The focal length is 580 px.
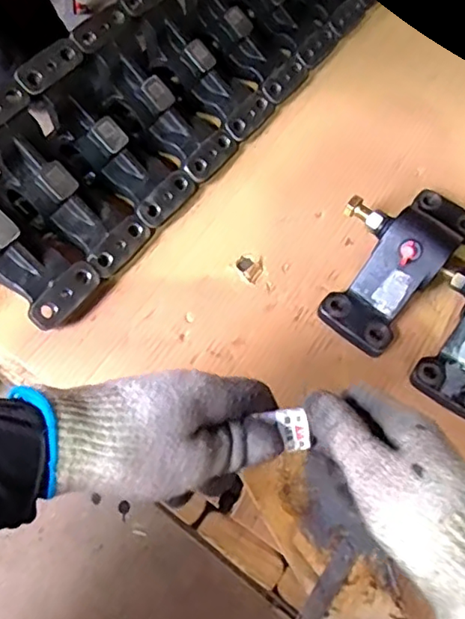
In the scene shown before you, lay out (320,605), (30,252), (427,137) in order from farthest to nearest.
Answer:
1. (427,137)
2. (30,252)
3. (320,605)

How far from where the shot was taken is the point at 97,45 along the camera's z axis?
0.645 m

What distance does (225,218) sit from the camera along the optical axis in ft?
2.246

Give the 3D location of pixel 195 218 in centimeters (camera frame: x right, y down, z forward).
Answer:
(-4.4, -10.8, 68.5)

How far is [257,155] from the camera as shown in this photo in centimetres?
72.2

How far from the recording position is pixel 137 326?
2.031 feet

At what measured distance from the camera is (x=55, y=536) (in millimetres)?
634

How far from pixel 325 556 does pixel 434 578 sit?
9.41 inches

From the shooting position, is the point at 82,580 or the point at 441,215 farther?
the point at 441,215

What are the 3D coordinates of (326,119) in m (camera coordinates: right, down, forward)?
(0.123, -0.251, 0.754)

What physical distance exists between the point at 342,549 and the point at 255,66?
57.3cm

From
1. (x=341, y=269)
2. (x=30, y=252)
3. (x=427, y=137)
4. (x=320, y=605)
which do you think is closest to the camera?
(x=320, y=605)

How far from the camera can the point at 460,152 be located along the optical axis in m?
0.738

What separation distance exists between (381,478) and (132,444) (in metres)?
0.132

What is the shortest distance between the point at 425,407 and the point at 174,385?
35.1cm

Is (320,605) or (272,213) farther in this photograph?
(272,213)

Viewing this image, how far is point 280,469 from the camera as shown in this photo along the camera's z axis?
0.554 metres

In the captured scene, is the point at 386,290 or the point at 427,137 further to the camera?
the point at 427,137

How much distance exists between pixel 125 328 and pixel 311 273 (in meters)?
0.215

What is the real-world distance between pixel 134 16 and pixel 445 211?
43.1cm

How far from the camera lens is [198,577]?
628 mm

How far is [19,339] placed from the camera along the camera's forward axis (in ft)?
1.984

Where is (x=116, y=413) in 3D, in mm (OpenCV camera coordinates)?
(-62, 56, 315)
